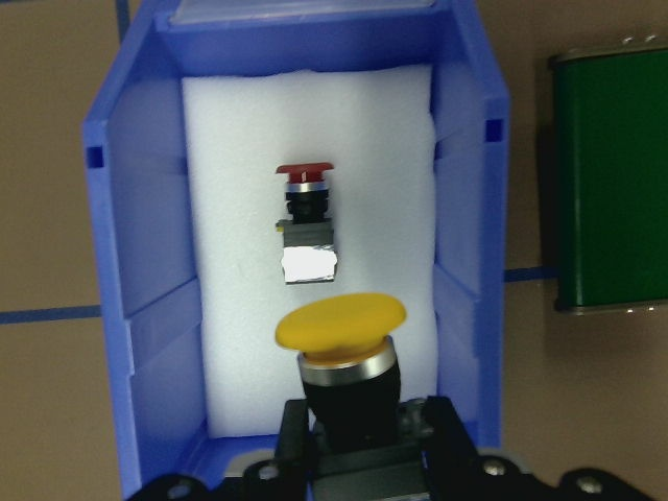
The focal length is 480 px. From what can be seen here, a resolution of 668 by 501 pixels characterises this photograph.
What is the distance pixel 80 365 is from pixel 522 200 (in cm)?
37.2

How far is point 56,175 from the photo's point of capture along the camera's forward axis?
0.370 meters

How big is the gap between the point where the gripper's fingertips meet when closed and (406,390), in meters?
0.211

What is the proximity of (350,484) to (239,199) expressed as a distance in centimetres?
24.8

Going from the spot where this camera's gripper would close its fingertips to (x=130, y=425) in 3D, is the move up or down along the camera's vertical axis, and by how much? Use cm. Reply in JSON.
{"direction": "down", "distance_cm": 3.5}

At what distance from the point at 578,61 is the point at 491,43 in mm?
77

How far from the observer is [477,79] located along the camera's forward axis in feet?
0.800

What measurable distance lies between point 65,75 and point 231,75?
13.8 centimetres

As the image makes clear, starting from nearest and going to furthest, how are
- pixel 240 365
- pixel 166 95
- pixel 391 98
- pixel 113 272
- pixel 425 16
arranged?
pixel 113 272 → pixel 425 16 → pixel 166 95 → pixel 391 98 → pixel 240 365

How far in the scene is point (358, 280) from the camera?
346 mm

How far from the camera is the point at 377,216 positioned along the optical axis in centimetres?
34.2

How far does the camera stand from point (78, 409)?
39.8 centimetres

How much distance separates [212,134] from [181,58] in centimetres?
5.1

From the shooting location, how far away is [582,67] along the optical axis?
295mm

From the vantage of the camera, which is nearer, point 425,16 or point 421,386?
point 425,16

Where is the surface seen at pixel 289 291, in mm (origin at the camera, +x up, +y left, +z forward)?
(-28, 34, 347)

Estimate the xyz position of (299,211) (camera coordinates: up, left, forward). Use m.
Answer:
(0.028, 0.025, 0.324)

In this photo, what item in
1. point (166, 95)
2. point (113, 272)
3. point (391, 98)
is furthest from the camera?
point (391, 98)

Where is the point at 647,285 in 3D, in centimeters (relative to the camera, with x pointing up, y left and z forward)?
(-2.1, -19.9, 30.8)

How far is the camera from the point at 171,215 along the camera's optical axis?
1.026 ft

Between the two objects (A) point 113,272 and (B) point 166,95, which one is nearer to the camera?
(A) point 113,272

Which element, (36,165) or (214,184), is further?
(36,165)

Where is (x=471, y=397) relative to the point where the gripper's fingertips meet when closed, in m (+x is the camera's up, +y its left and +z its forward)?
(-0.024, -0.063, 0.112)

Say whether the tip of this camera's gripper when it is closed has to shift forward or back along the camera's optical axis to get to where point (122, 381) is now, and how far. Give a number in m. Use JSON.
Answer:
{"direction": "forward", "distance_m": 0.095}

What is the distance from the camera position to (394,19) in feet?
0.936

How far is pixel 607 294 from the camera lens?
310mm

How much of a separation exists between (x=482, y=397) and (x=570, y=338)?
16.4 cm
